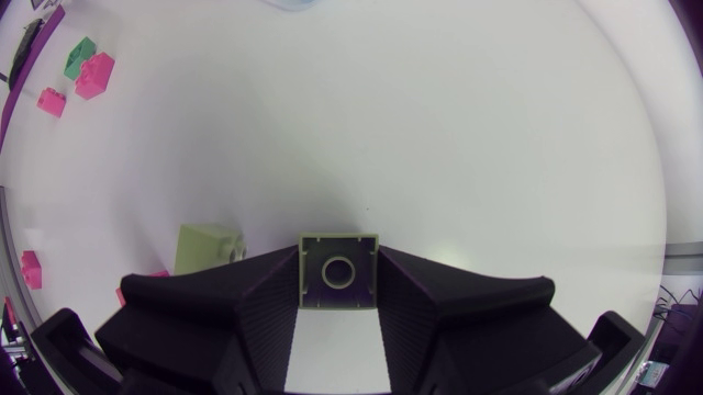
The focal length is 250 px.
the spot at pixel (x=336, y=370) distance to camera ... 109 mm
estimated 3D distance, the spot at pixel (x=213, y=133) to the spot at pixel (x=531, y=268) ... 213 mm
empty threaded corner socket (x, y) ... No empty threaded corner socket visible
